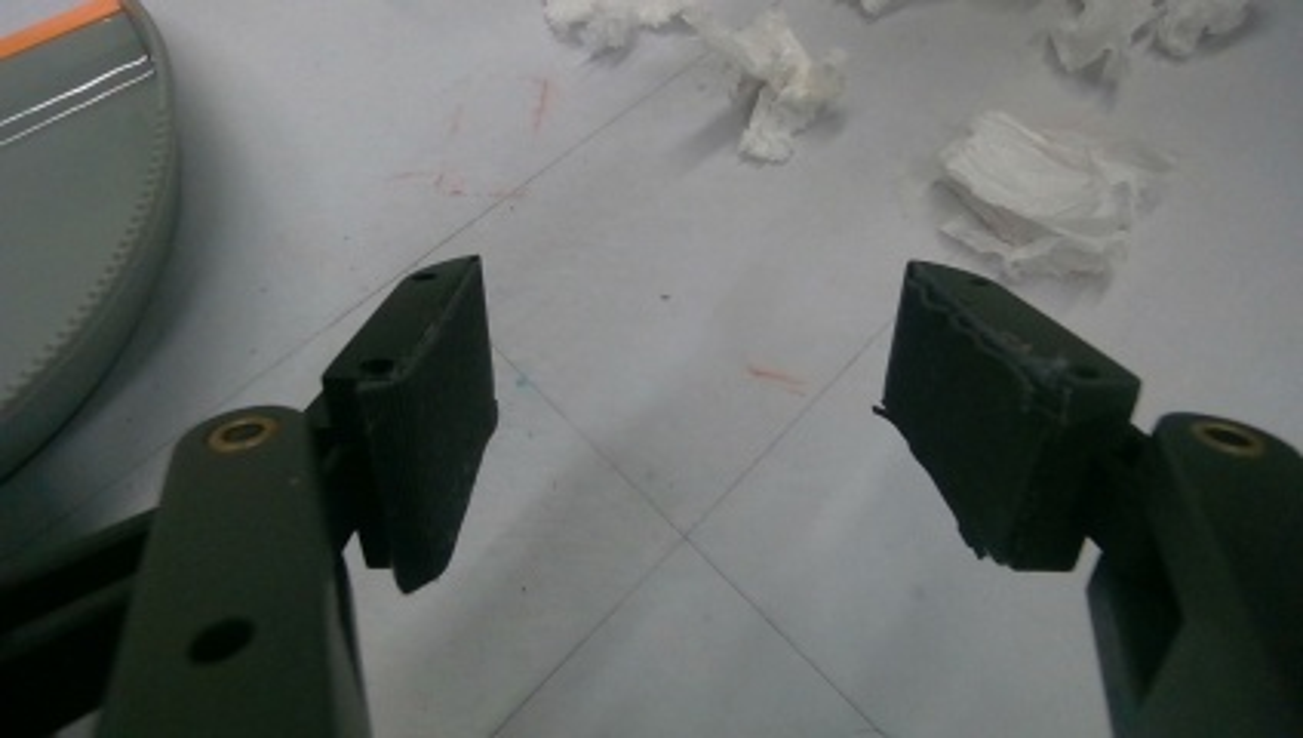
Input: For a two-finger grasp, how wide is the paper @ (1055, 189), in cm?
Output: It's about 4.6 centimeters across.
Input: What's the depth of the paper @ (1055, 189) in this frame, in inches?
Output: That's 6.8 inches.
